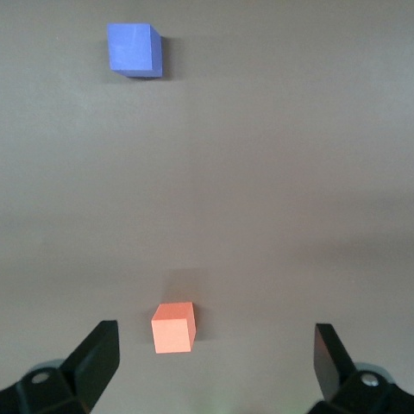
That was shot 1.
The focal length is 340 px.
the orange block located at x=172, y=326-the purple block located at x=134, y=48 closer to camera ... the purple block
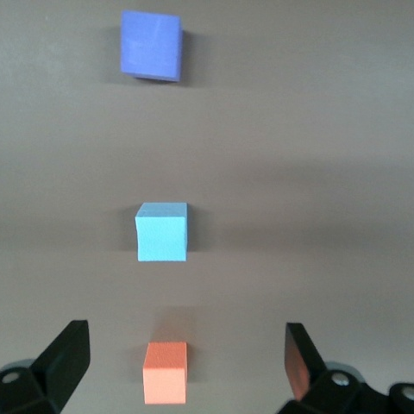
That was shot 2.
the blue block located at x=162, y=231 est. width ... 0.058 m
